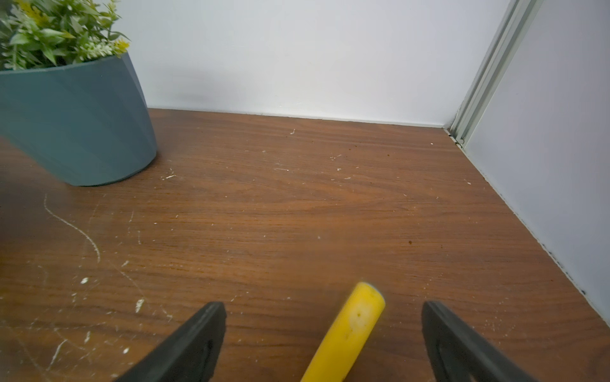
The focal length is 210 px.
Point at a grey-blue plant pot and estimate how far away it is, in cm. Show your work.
Location: (75, 117)
Endpoints: (68, 65), (84, 185)
Size in the image = √((84 − 68)² + (185 − 65)²) = 121 px
Real size ≈ 11.9 cm
Distance = focal length × real size / size in the image = 210 × 11.9 / 121 = 20.7 cm
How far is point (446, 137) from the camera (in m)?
0.415
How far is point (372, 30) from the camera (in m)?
0.355
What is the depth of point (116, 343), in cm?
15.1
